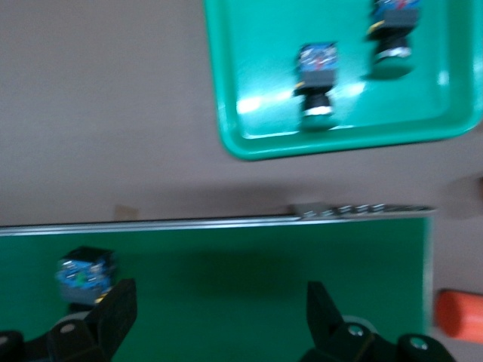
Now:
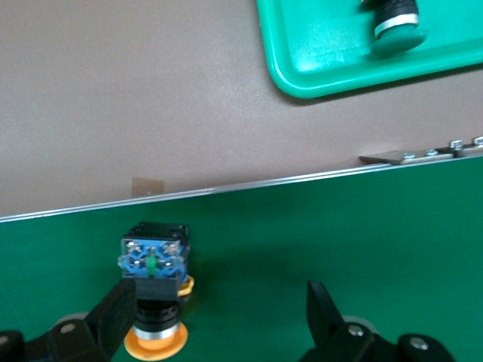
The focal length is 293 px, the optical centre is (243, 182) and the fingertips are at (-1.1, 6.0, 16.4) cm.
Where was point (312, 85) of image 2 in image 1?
[253, 150]
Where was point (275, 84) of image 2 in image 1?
[226, 146]
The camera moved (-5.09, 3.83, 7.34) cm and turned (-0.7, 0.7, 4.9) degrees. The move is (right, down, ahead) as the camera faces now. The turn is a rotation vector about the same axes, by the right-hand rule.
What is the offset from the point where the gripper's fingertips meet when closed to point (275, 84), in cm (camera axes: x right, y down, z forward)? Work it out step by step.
Match in image 1: (226, 146)
Lens distortion: small
With the camera's turn undone = (226, 146) rotated by (0.7, -0.7, -4.9) degrees = (219, 144)
Parallax in y = 144 - 84 = 60 px
Pixels from centre = 144 - 182 = -38 px
Depth = (focal length * move down - pixels from centre * move ahead) / parallax = (293 * 3.83 - (-38) * 7.34) / 60 = (1122.19 - (-278.92)) / 60 = 1401.11 / 60 = 23.4 cm
Right of the camera = (x - centre x) * depth / focal length = (275 - 243) * 23.4 / 293 = 2.6 cm
Down from the camera = (y - centre y) * depth / focal length = (84 - 182) * 23.4 / 293 = -7.8 cm
From the fingertips = (right, down, depth) - fingertips = (2.6, -7.8, 23.4) - (-1.1, 6.0, 16.4) = (3.7, -13.8, 7.0) cm
Between the fingers? no
